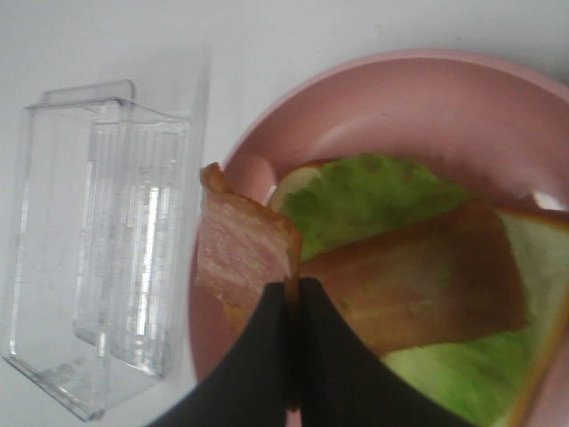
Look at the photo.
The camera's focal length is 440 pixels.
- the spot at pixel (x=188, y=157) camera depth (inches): 11.1
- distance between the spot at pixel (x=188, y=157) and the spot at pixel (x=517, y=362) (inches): 8.2
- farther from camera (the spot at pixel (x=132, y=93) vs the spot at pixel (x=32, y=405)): spot at pixel (x=32, y=405)
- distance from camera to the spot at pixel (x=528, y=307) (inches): 5.4
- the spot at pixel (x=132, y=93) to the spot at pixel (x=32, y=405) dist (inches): 12.6
